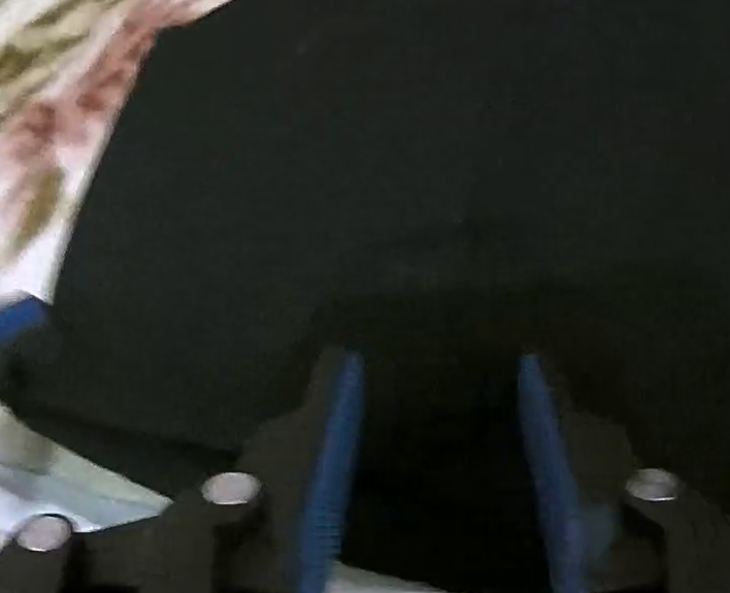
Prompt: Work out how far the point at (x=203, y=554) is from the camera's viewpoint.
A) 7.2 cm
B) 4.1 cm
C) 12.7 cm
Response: A

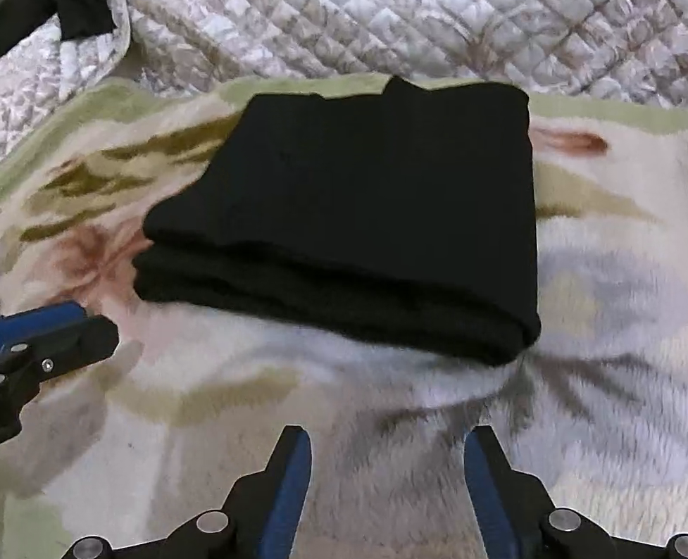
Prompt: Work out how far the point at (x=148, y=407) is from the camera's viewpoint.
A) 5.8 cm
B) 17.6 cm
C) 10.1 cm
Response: B

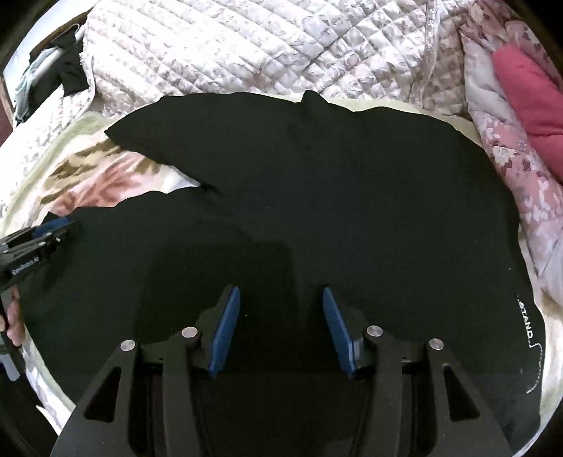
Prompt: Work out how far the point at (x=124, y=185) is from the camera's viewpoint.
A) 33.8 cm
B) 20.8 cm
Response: B

